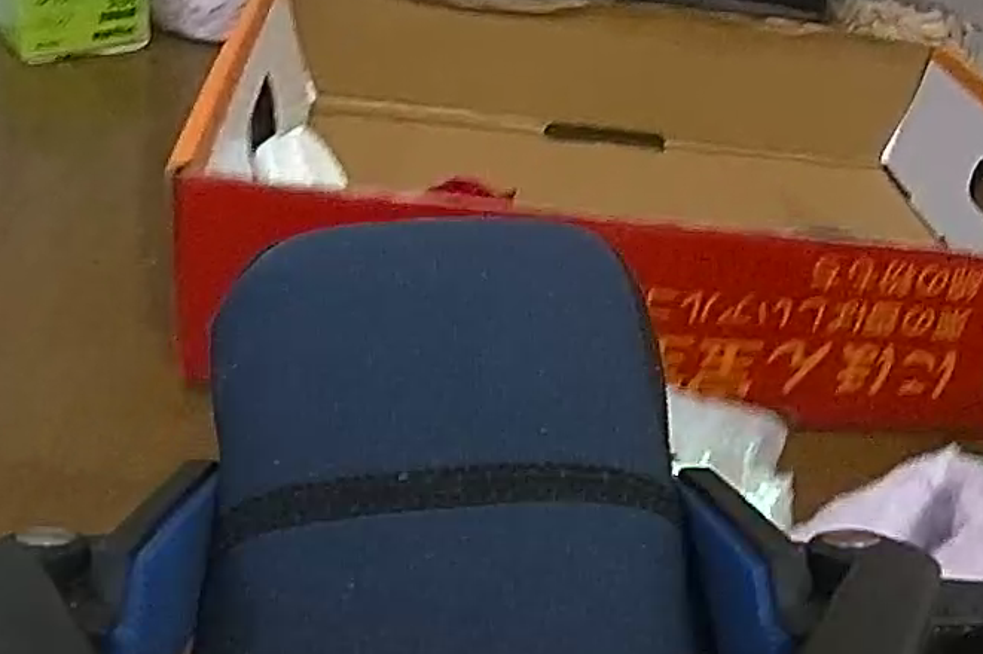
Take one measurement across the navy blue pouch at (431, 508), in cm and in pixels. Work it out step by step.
Actual span ≈ 5.8 cm
Edge pixels: (214, 511), (684, 505)
Span in pixels = √((684 - 214)² + (511 - 505)²) = 470 px
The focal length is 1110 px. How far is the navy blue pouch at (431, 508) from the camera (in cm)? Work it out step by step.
Distance = focal length · actual span / span in pixels = 1110 · 5.8 / 470 = 13.7 cm
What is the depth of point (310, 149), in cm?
39.6
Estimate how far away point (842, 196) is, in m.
0.50
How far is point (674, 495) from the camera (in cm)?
13.2
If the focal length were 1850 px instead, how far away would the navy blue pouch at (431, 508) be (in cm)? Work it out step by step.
Distance = focal length · actual span / span in pixels = 1850 · 5.8 / 470 = 22.8 cm
